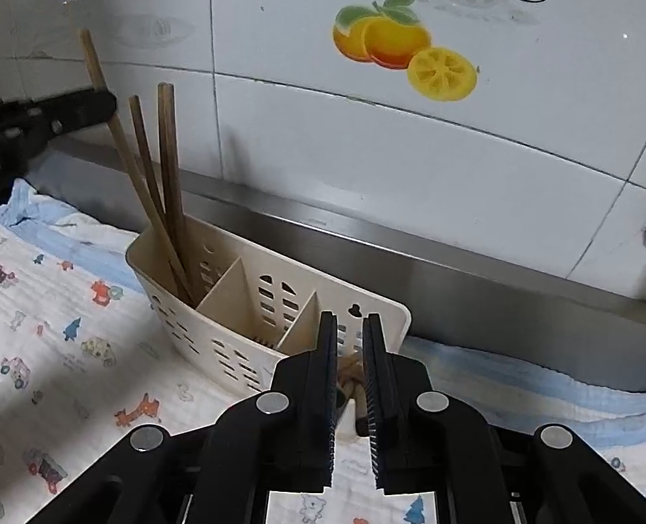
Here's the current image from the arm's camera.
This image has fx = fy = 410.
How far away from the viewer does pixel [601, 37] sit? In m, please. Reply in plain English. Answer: Pixel [601, 37] appears at a camera distance of 0.172 m.
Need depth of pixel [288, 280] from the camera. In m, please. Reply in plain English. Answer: Pixel [288, 280] sits 0.286 m from the camera.
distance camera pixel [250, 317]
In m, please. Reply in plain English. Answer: Pixel [250, 317] appears at a camera distance of 0.341 m.
